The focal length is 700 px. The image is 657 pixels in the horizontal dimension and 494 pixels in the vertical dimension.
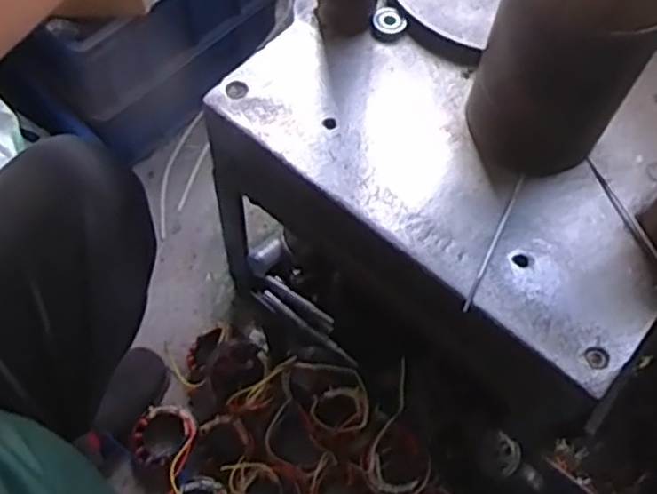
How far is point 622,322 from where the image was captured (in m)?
0.599

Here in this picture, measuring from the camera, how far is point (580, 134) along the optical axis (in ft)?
2.085

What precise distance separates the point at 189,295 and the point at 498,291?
595mm

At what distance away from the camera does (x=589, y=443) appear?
732mm

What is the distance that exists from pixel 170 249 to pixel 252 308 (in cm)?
18.3

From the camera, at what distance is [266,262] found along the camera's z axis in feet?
3.407

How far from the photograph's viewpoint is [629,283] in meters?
0.618

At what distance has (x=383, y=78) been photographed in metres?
0.716

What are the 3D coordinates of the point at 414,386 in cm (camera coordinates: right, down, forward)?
(10.8, 17.4, 87.4)

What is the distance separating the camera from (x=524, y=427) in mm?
714

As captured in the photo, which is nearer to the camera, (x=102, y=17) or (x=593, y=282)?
(x=593, y=282)

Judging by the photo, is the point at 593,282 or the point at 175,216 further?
the point at 175,216

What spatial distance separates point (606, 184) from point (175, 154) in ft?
2.434

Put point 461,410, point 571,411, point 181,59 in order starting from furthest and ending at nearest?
point 181,59 → point 461,410 → point 571,411

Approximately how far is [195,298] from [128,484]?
28.3 cm

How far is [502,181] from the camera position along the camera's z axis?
661 millimetres

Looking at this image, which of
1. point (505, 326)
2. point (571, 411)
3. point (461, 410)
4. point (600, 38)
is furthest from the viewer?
point (461, 410)

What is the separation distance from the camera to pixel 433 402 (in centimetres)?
84.5

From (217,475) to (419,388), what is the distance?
299 mm

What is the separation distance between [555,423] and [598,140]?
0.280 metres

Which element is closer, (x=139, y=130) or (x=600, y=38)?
(x=600, y=38)

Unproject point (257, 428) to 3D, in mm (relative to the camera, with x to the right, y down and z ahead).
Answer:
(-95, 243, 932)

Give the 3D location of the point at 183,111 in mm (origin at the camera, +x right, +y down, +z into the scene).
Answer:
(-250, -233, 1198)
